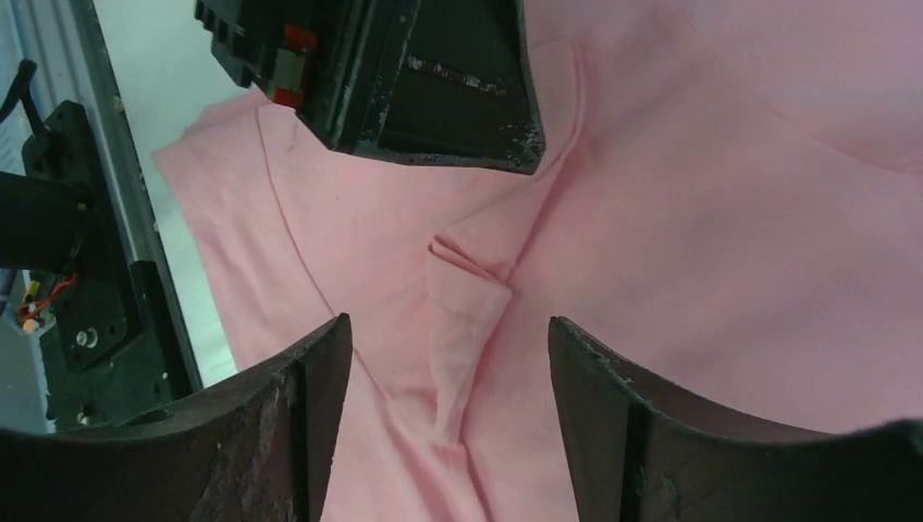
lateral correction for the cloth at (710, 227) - Right
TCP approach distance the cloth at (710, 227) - 43 mm
